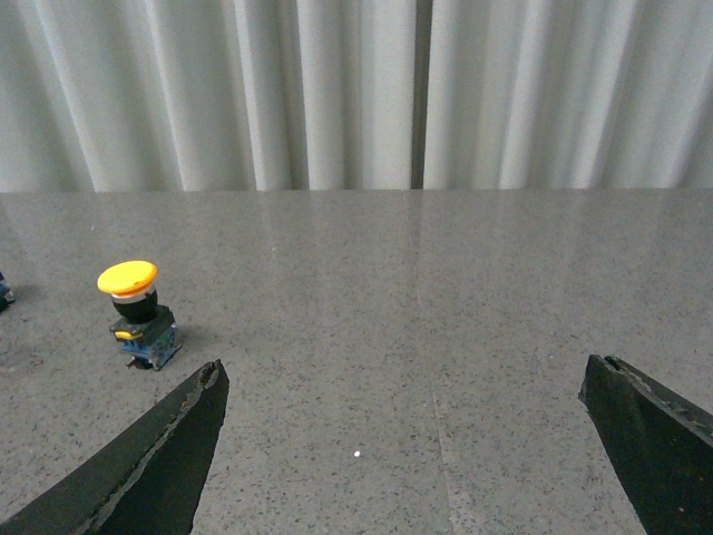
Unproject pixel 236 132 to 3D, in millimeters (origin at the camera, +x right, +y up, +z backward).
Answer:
(-188, 220, -692)

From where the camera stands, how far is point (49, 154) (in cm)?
69.4

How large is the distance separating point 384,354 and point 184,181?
0.492m

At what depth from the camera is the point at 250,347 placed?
14.12 inches

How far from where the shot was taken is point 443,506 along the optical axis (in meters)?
0.238

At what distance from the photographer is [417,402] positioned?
30.3 cm

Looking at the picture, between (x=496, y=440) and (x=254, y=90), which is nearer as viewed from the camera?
(x=496, y=440)

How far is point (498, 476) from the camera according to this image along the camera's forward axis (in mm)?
253

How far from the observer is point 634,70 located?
61.9cm

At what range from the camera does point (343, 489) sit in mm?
248

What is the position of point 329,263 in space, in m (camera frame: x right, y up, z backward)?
(-0.030, 0.010, -0.479)

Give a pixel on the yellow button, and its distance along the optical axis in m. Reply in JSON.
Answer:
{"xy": [135, 314], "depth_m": 0.314}

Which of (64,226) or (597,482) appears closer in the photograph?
(597,482)

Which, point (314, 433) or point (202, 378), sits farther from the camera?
point (314, 433)

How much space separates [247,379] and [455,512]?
16.8 cm

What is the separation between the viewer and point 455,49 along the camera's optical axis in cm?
58.7

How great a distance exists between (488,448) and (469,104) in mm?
518

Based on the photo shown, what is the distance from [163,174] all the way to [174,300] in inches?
15.24
